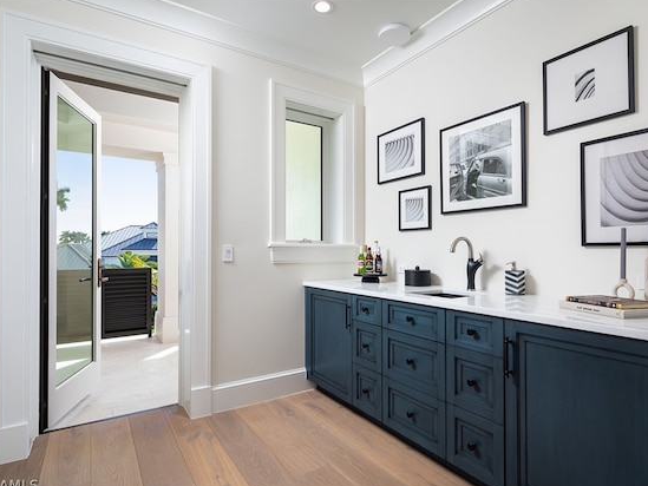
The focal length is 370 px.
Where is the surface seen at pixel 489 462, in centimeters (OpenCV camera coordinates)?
(74, 98, 163)

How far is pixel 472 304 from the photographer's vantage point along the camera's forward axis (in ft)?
5.71

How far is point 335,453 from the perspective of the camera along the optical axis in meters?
2.06

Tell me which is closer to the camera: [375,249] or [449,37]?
[449,37]

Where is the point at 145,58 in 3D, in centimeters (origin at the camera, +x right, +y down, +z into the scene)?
(-116, -120, 243)

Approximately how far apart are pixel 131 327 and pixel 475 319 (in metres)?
4.70

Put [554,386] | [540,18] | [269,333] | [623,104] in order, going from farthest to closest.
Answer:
[269,333]
[540,18]
[623,104]
[554,386]

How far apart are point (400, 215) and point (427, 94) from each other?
934 millimetres

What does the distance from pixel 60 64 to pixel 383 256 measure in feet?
8.58

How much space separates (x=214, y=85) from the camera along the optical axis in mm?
2702

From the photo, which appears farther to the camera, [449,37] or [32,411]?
[449,37]

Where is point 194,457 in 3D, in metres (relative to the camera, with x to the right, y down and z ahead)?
(-0.72, 1.19, 2.05)

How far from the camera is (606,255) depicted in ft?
5.72

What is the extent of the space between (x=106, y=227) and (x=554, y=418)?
6410mm

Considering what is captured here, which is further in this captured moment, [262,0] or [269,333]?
[269,333]

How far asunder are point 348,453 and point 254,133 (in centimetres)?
228

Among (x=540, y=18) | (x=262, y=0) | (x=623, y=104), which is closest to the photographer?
(x=623, y=104)

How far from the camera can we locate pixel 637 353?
116 cm

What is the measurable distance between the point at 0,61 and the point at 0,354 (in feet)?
5.12

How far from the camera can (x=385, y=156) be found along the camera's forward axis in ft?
10.4

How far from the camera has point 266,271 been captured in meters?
2.90

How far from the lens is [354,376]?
8.22 ft

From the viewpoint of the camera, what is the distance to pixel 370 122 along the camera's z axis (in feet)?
11.1
